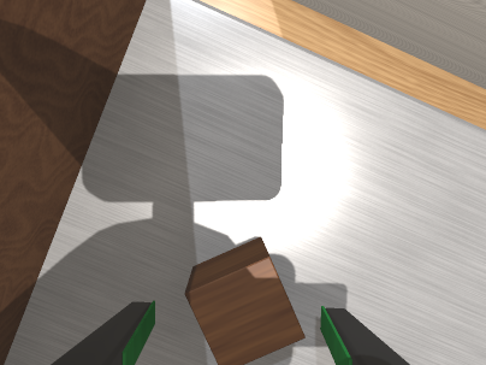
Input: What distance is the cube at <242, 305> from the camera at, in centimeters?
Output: 11.5 centimeters.
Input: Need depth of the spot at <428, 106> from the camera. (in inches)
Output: 5.7 inches.
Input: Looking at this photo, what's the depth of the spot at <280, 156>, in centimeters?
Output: 14.2 centimeters.
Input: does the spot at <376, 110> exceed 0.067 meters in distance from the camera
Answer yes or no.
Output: Yes.
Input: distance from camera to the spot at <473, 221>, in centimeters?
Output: 14.8 centimeters.
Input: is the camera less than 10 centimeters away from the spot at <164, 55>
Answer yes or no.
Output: No.
